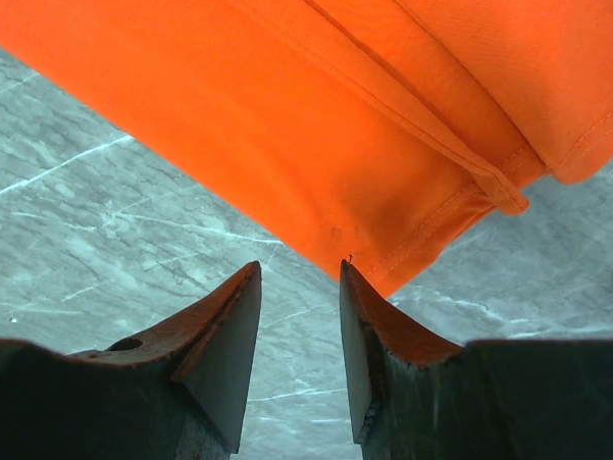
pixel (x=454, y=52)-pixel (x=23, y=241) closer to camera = pixel (x=454, y=52)
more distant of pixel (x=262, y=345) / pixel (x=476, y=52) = pixel (x=262, y=345)
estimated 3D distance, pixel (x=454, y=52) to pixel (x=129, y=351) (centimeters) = 15.1
